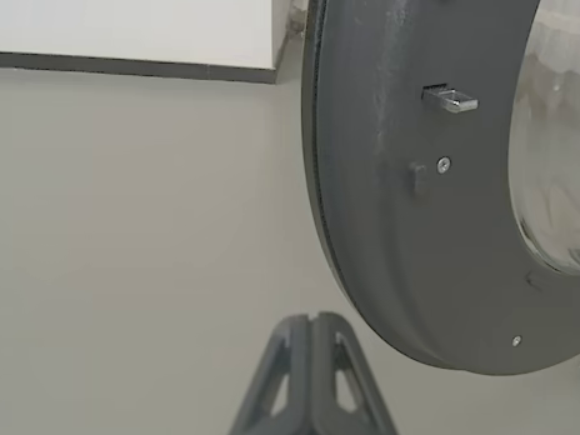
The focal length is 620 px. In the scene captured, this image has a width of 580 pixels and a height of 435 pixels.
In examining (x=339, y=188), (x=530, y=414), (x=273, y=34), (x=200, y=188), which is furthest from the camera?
(x=273, y=34)

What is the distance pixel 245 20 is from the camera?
5.149ft

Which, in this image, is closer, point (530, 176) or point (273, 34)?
point (530, 176)

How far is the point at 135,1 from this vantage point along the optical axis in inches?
61.36

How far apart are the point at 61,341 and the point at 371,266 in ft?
1.99

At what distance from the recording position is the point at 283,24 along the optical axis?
5.386ft

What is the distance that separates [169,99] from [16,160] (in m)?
0.42

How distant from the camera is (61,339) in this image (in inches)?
30.75

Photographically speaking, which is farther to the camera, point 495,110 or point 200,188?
point 200,188

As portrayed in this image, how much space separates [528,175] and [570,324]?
0.559 ft

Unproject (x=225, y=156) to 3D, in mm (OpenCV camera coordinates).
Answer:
(-130, -120, 1244)

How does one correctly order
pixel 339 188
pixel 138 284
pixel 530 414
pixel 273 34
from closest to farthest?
pixel 339 188 < pixel 530 414 < pixel 138 284 < pixel 273 34

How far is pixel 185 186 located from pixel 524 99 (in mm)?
914

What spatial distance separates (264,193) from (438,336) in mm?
818

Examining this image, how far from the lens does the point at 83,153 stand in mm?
1239

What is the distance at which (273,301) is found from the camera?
33.70 inches

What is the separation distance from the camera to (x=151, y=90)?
1572mm

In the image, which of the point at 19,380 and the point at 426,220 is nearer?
the point at 426,220

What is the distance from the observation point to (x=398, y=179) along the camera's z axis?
255mm

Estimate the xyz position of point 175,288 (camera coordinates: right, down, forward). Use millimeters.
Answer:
(-163, 103, 879)

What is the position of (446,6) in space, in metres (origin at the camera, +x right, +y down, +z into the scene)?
(0.058, -0.078, 0.225)

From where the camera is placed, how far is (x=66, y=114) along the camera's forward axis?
1.39m

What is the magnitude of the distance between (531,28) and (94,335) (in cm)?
68.1
